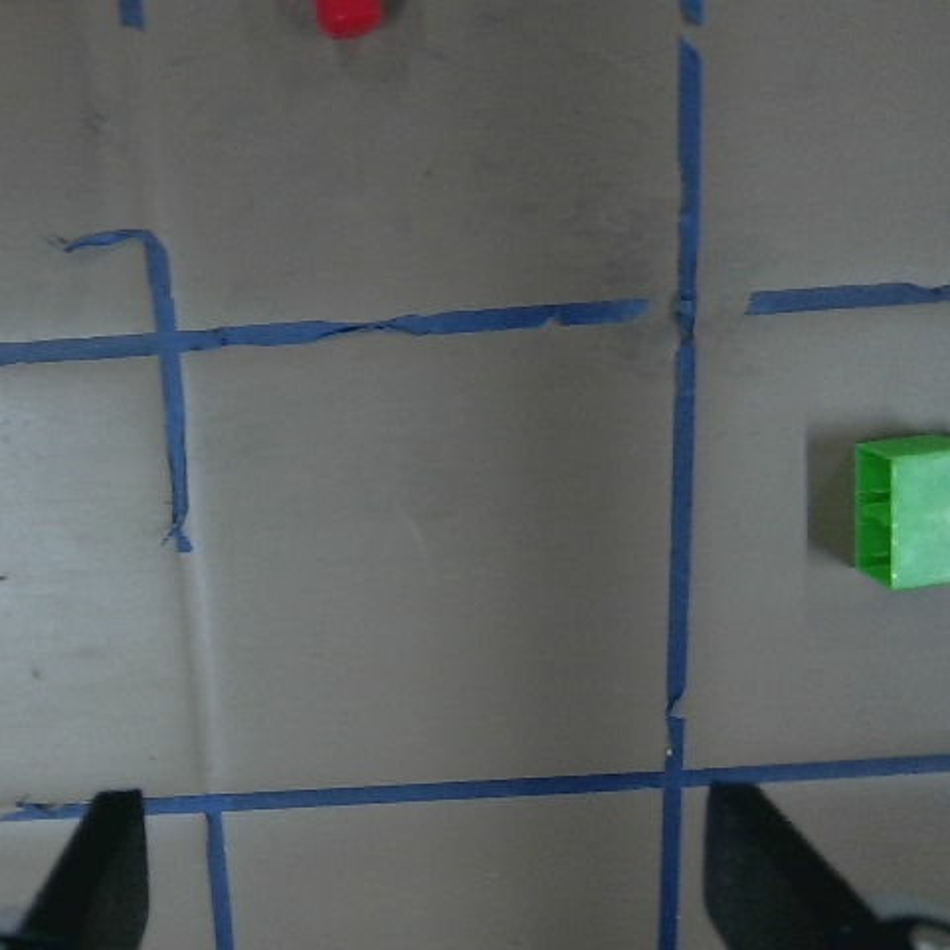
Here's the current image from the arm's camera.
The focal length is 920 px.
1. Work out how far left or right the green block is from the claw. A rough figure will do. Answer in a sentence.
The lateral move that lines the hand up with the green block is 235 millimetres right.
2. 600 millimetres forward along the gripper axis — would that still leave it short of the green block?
No
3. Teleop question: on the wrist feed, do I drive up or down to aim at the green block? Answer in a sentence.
As shown by the wrist cam, the gripper reaches the green block in aim by moving up.
